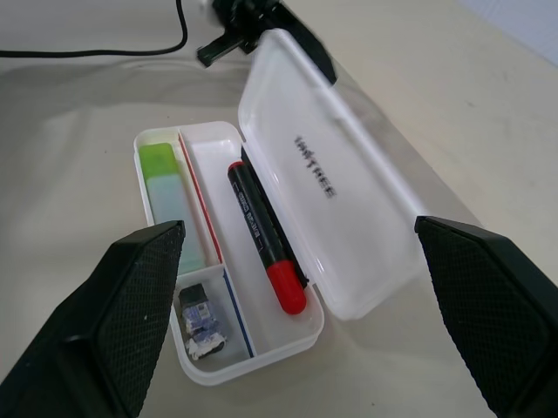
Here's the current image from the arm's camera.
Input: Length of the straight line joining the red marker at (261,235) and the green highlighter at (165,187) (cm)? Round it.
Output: 9
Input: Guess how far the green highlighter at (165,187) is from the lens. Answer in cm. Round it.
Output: 27
